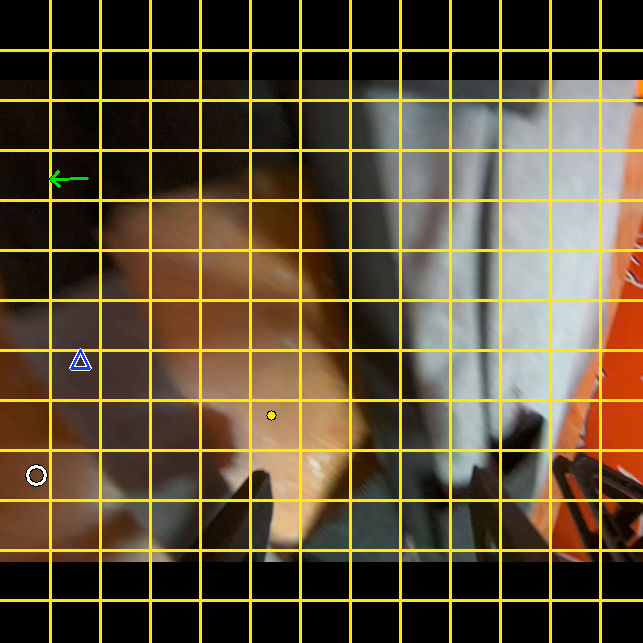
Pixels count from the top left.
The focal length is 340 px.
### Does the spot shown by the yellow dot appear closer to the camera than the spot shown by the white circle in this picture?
No.

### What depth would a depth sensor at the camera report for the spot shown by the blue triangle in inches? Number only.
3.0

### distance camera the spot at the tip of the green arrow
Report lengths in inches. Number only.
2.6

